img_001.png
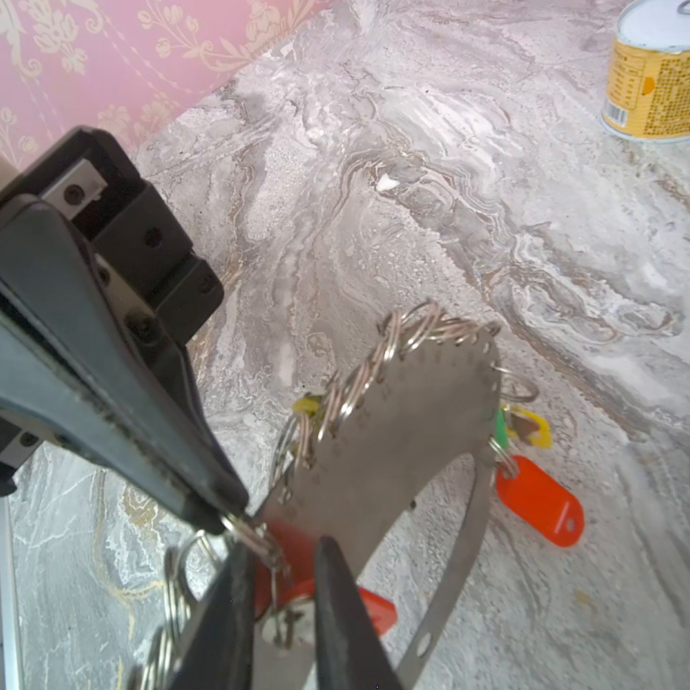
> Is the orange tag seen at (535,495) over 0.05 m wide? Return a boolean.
false
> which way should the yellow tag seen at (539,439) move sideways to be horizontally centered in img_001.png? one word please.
left
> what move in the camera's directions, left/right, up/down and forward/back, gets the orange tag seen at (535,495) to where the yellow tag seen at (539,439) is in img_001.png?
0.011 m right / 0.021 m up / 0.015 m forward
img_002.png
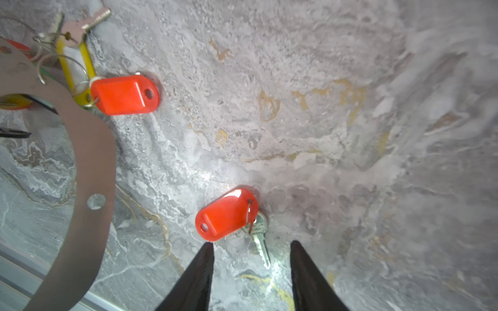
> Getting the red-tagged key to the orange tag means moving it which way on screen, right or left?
right
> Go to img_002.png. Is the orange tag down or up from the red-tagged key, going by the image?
down
